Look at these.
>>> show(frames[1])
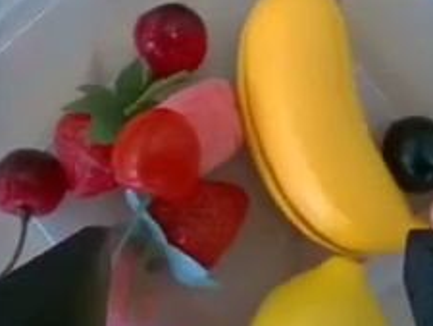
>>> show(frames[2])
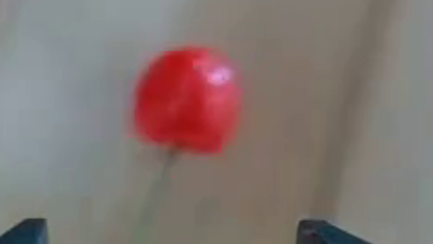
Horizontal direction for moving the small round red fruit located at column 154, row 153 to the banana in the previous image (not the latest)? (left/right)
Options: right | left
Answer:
right
